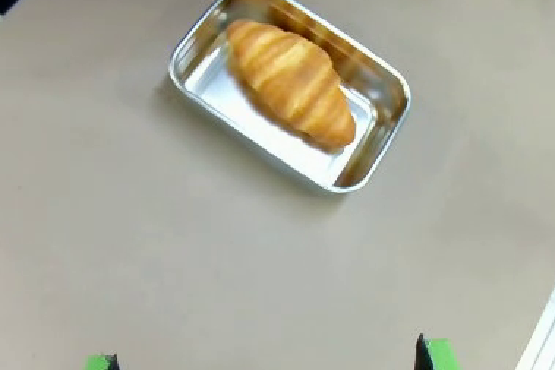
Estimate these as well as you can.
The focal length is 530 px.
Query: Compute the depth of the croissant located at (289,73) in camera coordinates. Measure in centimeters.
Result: That's 43.6 centimeters.
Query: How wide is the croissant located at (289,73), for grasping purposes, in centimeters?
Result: 7.1 centimeters or so.
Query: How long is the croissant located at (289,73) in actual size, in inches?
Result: It's 5.8 inches long.
